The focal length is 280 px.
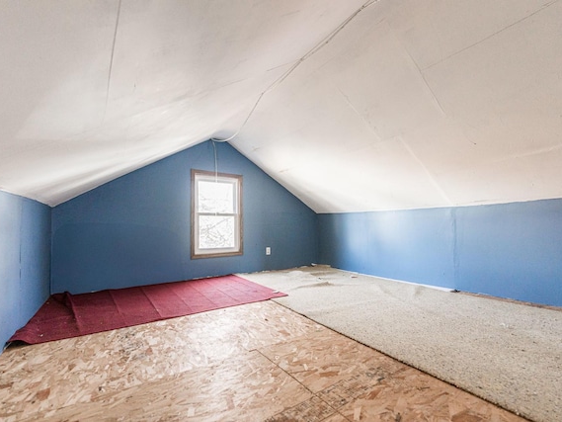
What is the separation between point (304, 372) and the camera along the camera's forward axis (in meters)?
1.56

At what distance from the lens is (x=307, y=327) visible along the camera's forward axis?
225 centimetres

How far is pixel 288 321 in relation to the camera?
94.0 inches

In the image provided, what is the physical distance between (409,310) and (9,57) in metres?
2.96

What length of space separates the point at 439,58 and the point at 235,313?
2.61 metres

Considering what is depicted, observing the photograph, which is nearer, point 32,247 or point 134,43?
point 134,43

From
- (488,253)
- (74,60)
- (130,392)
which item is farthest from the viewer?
(488,253)

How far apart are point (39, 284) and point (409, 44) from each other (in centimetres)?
386

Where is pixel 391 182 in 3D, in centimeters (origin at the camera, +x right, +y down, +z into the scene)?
(135, -35, 332)

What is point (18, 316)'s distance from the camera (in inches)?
85.3

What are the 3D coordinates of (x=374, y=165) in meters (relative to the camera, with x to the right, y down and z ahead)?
(1.08, -0.52, 3.14)

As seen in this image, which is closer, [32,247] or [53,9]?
[53,9]

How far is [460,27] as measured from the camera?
164cm

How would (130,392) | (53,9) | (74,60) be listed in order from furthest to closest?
1. (130,392)
2. (74,60)
3. (53,9)

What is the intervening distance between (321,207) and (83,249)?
363 centimetres

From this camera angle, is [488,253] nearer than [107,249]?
Yes

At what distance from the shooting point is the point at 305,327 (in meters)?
2.25

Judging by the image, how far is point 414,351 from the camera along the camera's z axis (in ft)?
5.80

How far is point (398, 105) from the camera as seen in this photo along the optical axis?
2.29 m

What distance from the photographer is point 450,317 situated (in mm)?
2376

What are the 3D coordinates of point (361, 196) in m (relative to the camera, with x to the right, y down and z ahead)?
(1.17, -0.22, 4.00)

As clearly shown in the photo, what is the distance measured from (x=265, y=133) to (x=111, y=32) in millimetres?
3113

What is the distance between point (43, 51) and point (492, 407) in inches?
79.8
